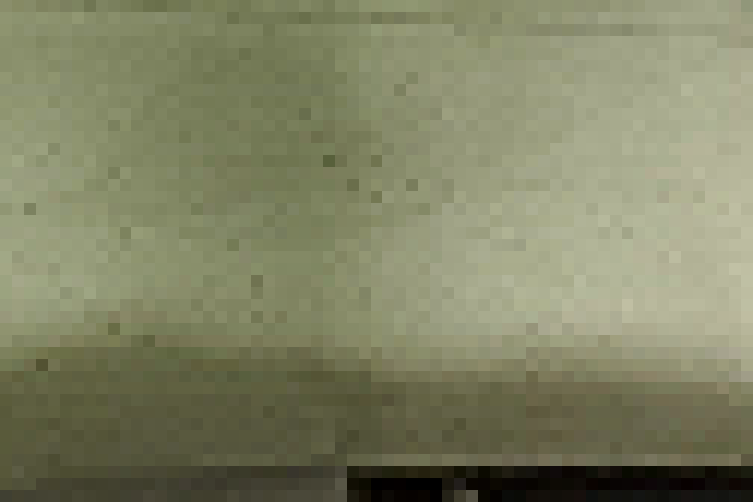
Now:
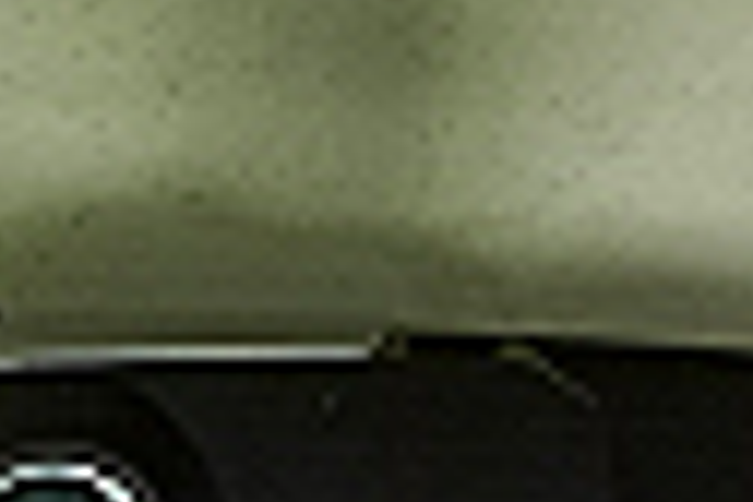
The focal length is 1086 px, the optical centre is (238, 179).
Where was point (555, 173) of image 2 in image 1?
[483, 292]
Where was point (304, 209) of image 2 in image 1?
[252, 343]
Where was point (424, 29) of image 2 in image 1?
[354, 165]
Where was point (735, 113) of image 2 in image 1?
[642, 225]
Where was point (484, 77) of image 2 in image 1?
[412, 206]
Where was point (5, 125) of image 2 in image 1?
out of view
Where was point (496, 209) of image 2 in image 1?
[430, 330]
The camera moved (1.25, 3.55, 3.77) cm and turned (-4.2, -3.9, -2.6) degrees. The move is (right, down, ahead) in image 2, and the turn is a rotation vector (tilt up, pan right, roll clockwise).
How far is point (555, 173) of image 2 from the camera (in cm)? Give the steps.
Match in image 1: (483, 292)
Lens distortion: small
With the camera's turn undone = (483, 292) rotated by (4.2, 3.9, 2.6) degrees = (557, 226)
Parallax in y = 226 - 173 = 53 px
Pixels from centre = 226 - 179 = 47 px
Depth = (focal length * move down - pixels from centre * move ahead) / parallax = (1086 * 3.55 - 47 * 3.77) / 53 = (3855.3 - 177.19) / 53 = 3678.11 / 53 = 69.4 cm
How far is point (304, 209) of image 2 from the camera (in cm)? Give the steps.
Match in image 1: (252, 343)
Lens distortion: small
With the camera's turn undone = (252, 343) rotated by (4.2, 3.9, 2.6) degrees = (320, 265)
Parallax in y = 265 - 209 = 56 px
Pixels from centre = 265 - 179 = 86 px
Depth = (focal length * move down - pixels from centre * move ahead) / parallax = (1086 * 3.55 - 86 * 3.77) / 56 = (3855.3 - 324.22) / 56 = 3531.08 / 56 = 63.1 cm
